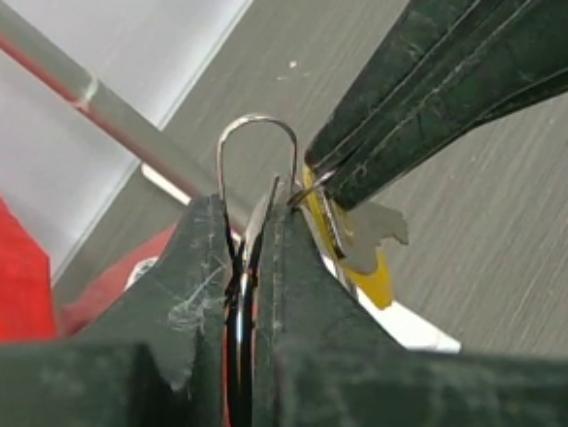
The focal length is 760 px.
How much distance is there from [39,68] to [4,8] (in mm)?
41

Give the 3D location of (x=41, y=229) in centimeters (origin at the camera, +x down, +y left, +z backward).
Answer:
(1.6, 24.9, -77.5)

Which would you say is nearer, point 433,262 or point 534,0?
point 534,0

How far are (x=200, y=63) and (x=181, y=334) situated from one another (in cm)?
75.3

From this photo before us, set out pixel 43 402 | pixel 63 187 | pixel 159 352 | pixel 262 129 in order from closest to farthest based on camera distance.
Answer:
pixel 43 402
pixel 159 352
pixel 262 129
pixel 63 187

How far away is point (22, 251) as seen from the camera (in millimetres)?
551

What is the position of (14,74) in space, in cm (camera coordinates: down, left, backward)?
(-12.9, 25.2, -69.1)

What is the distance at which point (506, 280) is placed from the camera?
54.6 centimetres

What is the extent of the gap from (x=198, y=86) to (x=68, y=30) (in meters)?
0.151

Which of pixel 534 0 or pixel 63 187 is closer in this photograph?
pixel 534 0

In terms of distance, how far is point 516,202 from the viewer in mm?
566

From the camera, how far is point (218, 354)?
3.19 inches

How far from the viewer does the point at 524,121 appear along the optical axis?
1.934ft

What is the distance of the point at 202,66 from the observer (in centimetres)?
80.8

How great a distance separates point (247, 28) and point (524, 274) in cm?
40.7

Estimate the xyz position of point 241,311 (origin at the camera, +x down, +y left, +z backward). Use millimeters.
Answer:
(12, 5, -94)

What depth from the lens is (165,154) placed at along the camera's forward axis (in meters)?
0.510

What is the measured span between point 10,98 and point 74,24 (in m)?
0.093

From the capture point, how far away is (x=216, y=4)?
2.671 ft

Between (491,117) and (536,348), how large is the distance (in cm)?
43.3

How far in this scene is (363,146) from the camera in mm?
125

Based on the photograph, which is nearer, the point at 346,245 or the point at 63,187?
the point at 346,245

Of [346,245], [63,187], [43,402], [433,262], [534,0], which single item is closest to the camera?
[43,402]
